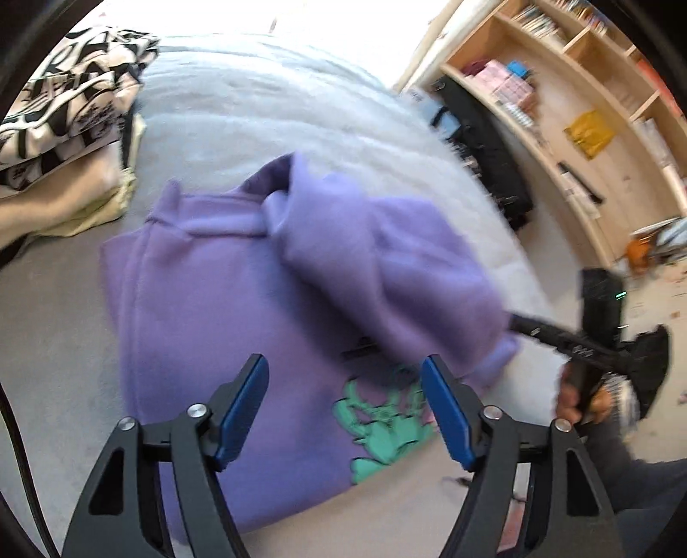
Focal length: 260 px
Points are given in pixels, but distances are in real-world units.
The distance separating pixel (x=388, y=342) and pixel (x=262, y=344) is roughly 3.5 inches.
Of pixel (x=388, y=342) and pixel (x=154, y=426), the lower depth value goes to pixel (x=154, y=426).
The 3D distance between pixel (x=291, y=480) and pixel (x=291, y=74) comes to 27.6 inches.
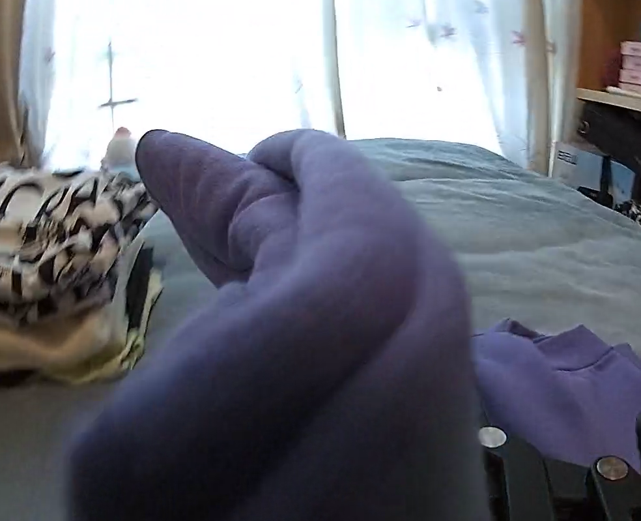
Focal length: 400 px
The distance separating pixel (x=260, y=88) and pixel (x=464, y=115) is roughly 26.7 inches.
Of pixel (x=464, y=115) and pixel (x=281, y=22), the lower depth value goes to pixel (x=281, y=22).
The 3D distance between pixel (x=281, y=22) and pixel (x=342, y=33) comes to 7.6 inches.
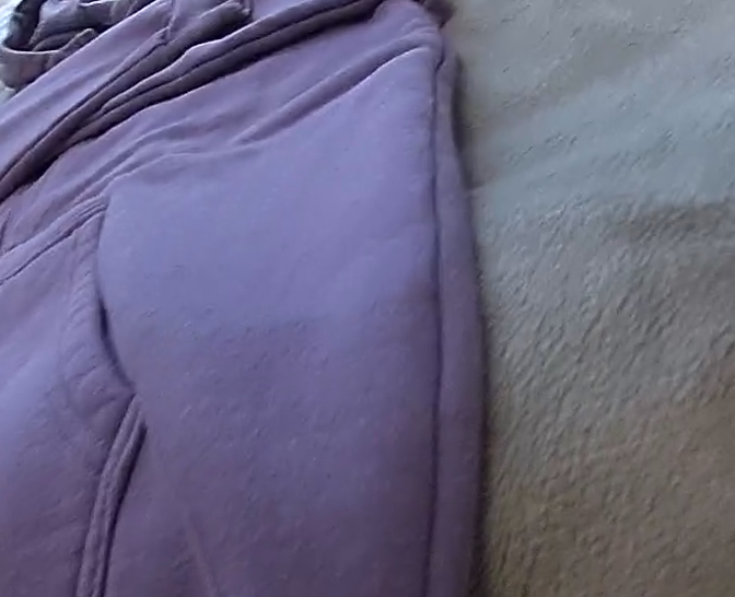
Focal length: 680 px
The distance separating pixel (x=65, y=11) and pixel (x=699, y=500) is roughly 25.3 inches.
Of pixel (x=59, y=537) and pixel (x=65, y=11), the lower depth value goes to pixel (x=59, y=537).
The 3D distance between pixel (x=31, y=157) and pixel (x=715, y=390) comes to 15.7 inches.
